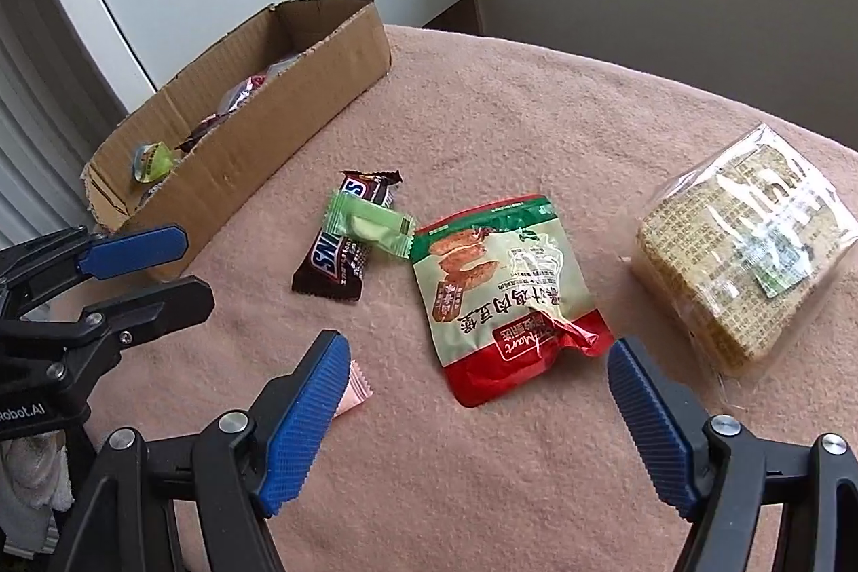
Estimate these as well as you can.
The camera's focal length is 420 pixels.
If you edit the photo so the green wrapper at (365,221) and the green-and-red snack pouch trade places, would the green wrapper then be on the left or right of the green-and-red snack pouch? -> Right.
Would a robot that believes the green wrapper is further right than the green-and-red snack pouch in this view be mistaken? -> Yes.
